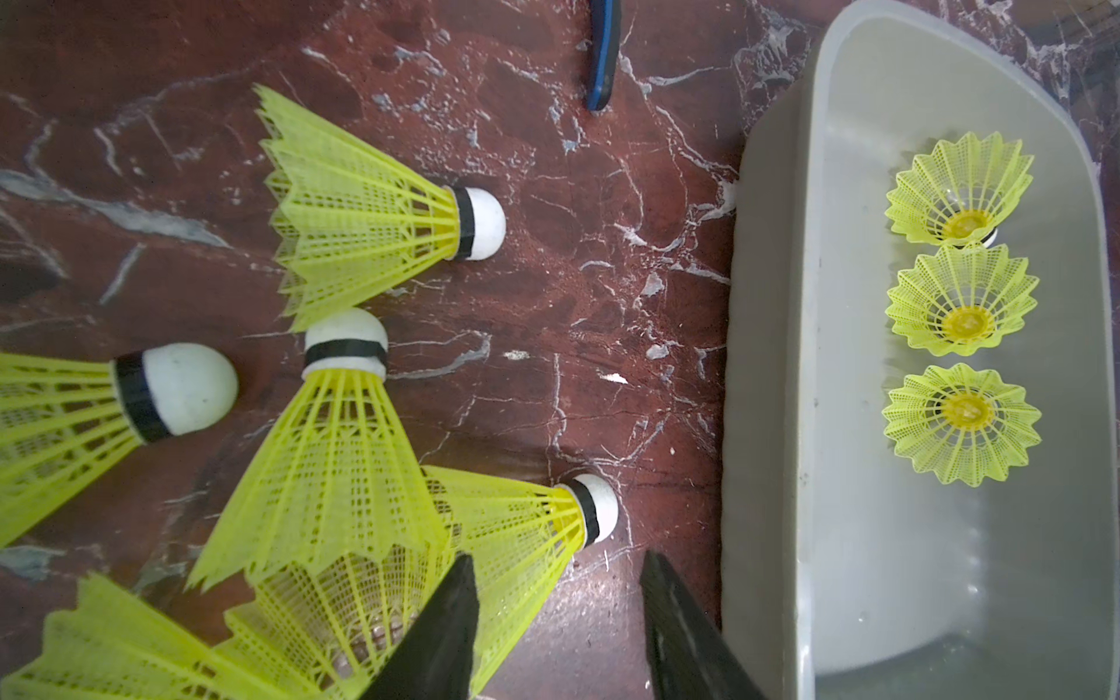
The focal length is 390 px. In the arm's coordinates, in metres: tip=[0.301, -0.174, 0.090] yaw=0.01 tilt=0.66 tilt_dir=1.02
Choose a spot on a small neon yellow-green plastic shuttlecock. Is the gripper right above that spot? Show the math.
Small neon yellow-green plastic shuttlecock: at (962, 300)
Going straight down, the gripper lands at: (515, 520)
Gap right in the image ≈ 0.291 m
Gap up in the image ≈ 0.088 m
Image right, in the arm's axes = (cos(yaw), sin(yaw)) = (cos(0.01), sin(0.01)) = (1.000, 0.010)
Image up, in the arm's axes = (-sin(yaw), cos(yaw)) = (-0.010, 1.000)
Move = gap right · image right + gap up · image up = 0.291 · (1.000, 0.010) + 0.088 · (-0.010, 1.000) = (0.290, 0.091) m
Target = tip + move = (0.301, -0.174) + (0.290, 0.091) = (0.591, -0.083) m
Distance to move = √(0.290² + 0.091²) = 0.304 m
Lined up (within 0.02 m)? 0.304 ≥ 0.02, so no
